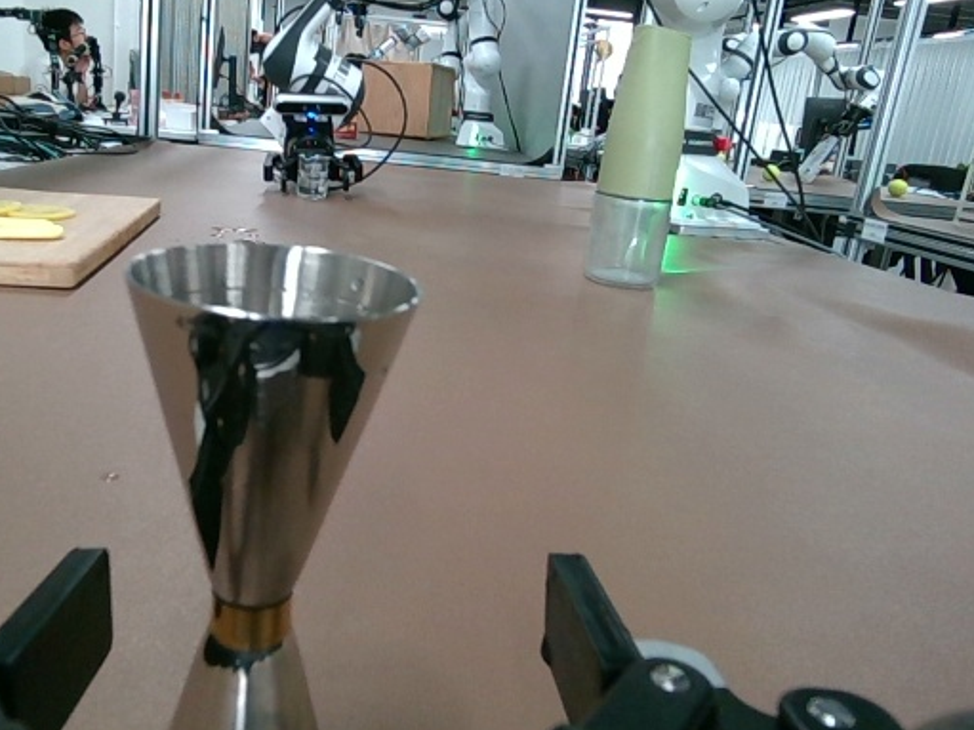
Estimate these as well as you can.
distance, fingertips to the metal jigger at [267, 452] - 68mm
